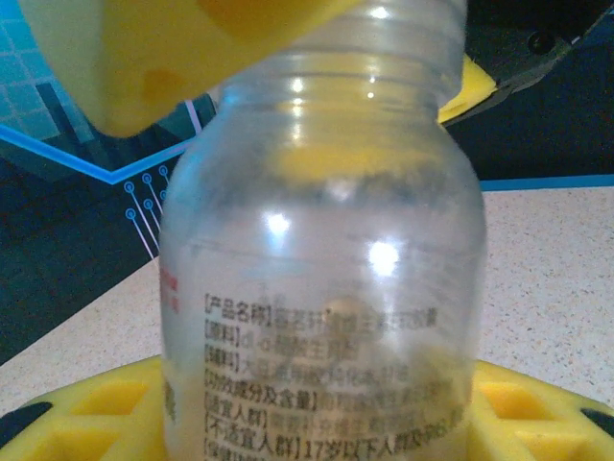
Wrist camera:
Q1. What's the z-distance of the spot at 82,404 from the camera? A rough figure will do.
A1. 6 centimeters

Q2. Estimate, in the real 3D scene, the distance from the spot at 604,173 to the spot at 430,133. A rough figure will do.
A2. 62 centimeters

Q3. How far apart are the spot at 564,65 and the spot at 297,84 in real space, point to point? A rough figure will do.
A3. 59 centimeters

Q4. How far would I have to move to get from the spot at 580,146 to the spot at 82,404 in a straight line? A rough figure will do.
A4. 64 centimeters

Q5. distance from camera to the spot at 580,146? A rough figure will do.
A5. 52 centimeters

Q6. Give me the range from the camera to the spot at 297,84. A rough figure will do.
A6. 5 centimeters

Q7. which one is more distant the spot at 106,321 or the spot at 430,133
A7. the spot at 106,321

